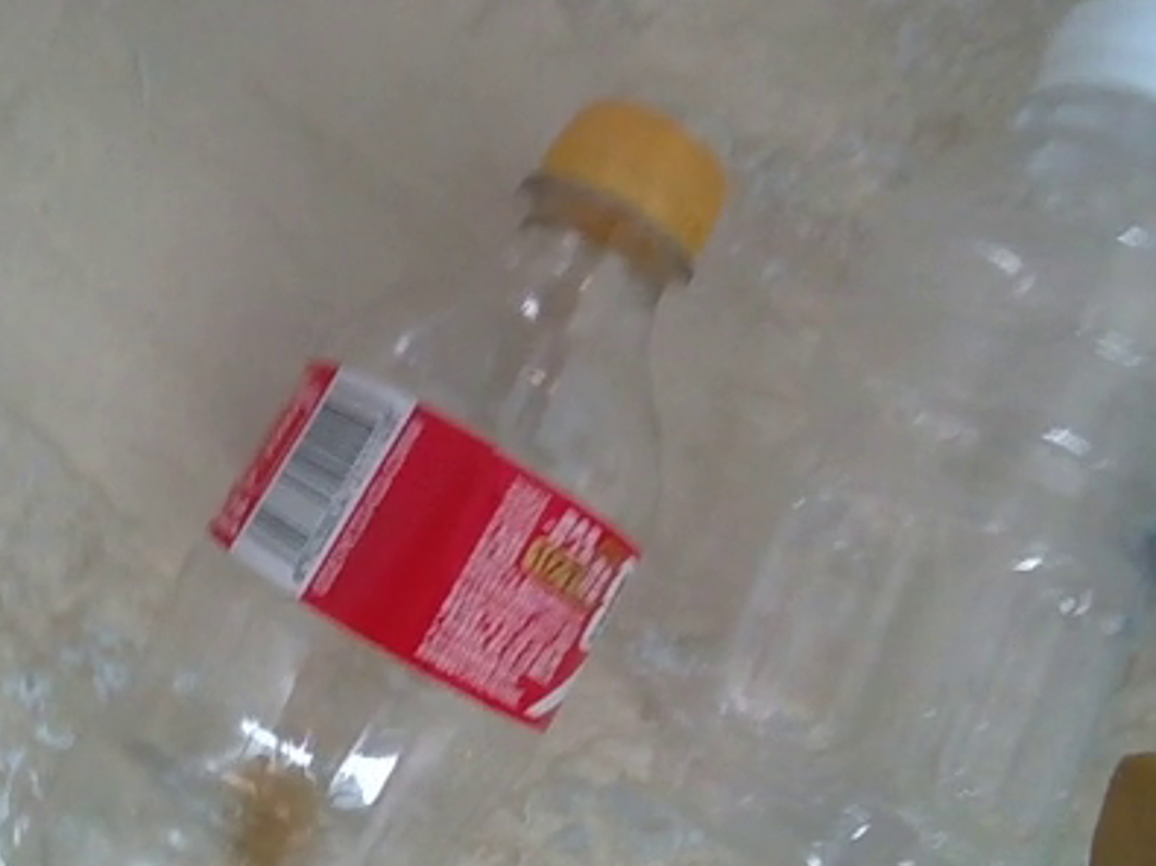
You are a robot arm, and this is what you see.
Prompt: Suppose the planner mirrors the frame horizontally. Which side, left or right, holds the white cap at (1151, 42)?
Response: left

Prompt: If the photo were mistakenly rotated 180 degrees and then flipped left-to-right, which side of centre would the white cap at (1151, 42) be on, left or right?
Response: right

